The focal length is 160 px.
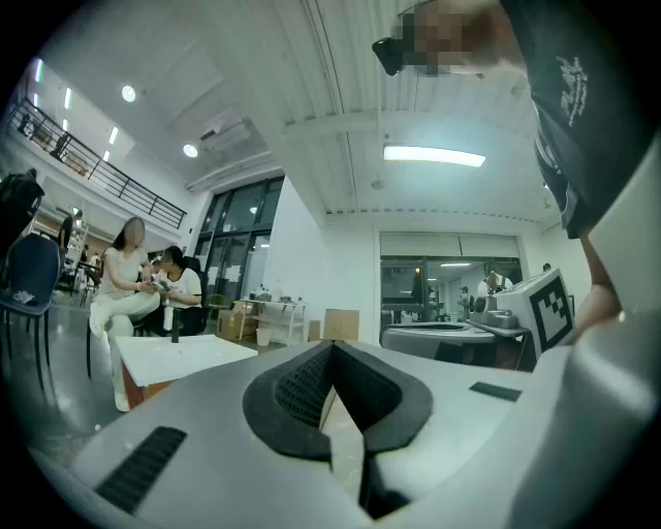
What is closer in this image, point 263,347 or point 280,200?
point 263,347

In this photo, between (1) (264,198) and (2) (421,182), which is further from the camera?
(1) (264,198)

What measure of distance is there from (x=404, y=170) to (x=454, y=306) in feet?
8.67

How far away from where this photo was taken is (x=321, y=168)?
6.794ft

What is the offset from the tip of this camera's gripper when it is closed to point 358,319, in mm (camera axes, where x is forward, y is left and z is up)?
(2505, -458, -987)

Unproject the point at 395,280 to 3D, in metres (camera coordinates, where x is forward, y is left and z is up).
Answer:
(2.895, -1.220, -0.386)

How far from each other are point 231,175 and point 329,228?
448.4 cm

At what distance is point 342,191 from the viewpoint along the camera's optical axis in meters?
2.54

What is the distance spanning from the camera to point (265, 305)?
2.88 meters

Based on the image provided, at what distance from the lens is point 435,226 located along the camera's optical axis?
277.7 centimetres

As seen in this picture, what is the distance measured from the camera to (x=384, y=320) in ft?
8.88

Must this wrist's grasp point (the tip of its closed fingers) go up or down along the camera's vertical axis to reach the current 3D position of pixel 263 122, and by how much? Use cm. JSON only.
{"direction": "up", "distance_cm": 143.3}

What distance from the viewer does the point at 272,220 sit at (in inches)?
162.47

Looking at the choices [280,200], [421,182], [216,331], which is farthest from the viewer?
[280,200]

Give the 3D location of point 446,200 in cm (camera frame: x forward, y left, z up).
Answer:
(238.7, -210.6, 110.5)

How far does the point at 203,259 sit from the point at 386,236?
558.8 cm

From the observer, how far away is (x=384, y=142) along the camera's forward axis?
1.57 m

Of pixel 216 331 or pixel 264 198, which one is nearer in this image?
pixel 216 331

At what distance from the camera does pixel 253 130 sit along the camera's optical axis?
11.173 feet

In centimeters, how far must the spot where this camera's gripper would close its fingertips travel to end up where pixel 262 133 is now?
197.3

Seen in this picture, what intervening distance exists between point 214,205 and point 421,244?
7093mm

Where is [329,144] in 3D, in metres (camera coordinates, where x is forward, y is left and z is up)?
(1.665, 0.030, 1.450)

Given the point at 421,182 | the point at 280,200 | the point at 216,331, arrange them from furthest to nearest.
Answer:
the point at 280,200 > the point at 216,331 > the point at 421,182

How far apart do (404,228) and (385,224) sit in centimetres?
40.1

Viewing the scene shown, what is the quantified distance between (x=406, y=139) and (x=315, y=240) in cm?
239.7

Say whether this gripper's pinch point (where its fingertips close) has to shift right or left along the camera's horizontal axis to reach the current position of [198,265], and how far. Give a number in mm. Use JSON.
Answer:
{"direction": "left", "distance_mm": 1615}

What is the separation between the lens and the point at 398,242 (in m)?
3.04
